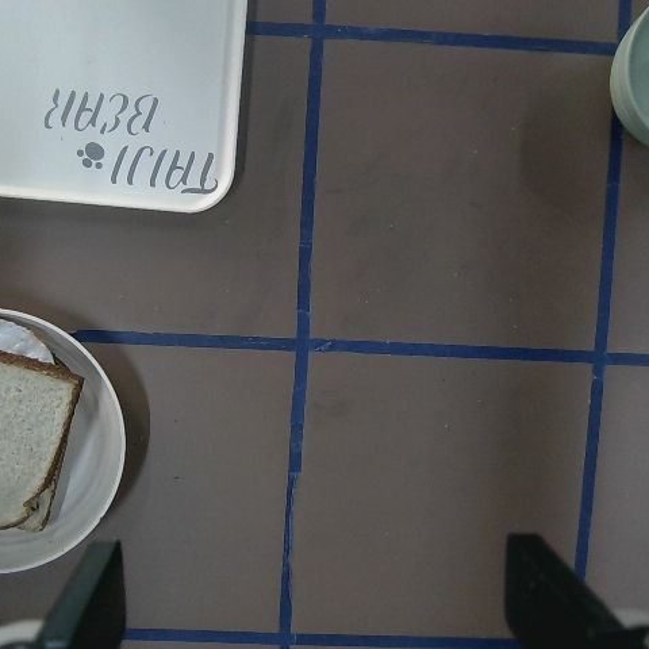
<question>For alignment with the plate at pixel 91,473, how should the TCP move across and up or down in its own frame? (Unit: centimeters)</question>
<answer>left 14.5, then down 9.2</answer>
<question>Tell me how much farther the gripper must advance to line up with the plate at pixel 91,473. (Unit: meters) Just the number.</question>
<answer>0.314</answer>
